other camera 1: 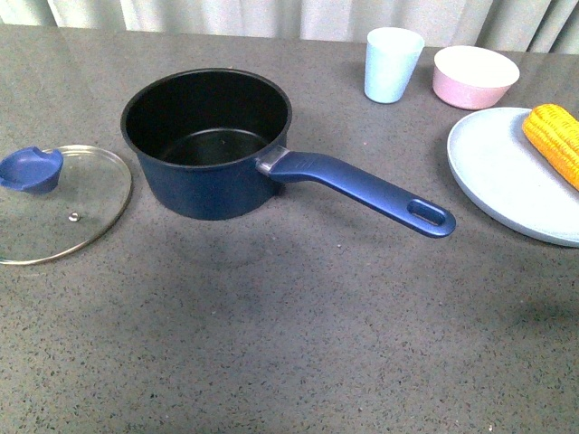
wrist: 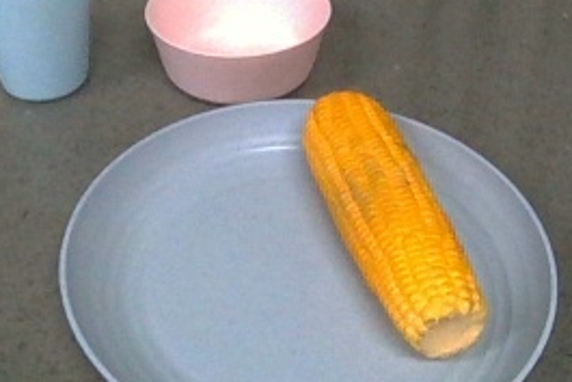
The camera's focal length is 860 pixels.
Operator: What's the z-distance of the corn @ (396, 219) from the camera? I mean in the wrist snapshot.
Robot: From the lens, the corn @ (396, 219) is about 384 mm away.
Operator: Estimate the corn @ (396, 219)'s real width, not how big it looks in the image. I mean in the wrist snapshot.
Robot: The width across the corn @ (396, 219) works out to 48 mm.
